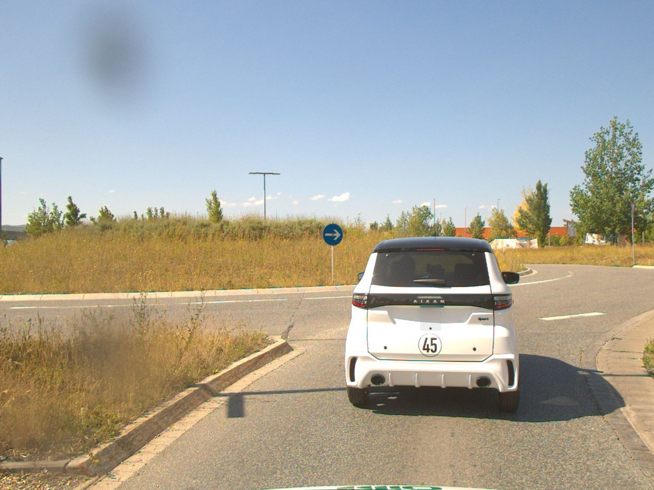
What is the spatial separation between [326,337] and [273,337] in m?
0.76

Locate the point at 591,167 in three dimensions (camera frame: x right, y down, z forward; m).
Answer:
(22.22, -6.20, 54.53)

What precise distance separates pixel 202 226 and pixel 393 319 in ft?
61.8

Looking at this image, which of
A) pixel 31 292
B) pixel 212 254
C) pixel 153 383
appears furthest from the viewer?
pixel 212 254

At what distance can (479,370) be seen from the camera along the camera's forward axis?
5.26 metres

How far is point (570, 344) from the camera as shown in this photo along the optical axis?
28.3ft

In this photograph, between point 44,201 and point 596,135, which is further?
point 44,201

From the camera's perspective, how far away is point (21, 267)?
791 inches

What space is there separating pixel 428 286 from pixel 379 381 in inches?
33.5

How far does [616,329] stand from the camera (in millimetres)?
9720

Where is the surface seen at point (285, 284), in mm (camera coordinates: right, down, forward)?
(-1057, 984, 17089)

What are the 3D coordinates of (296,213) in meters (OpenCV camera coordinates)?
(-1.16, -1.15, 25.43)

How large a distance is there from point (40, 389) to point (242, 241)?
17288mm

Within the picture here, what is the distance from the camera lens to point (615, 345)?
847 cm

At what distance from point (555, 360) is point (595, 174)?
5107 cm

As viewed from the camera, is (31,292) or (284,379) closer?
(284,379)

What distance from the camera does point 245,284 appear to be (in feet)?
55.3

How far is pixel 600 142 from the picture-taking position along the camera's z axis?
5511 cm

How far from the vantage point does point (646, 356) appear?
781 centimetres

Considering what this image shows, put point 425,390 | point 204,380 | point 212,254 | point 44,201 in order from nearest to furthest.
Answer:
1. point 425,390
2. point 204,380
3. point 212,254
4. point 44,201

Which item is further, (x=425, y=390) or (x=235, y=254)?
(x=235, y=254)

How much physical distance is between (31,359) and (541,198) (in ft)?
199

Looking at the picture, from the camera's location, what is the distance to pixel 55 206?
73.8 m
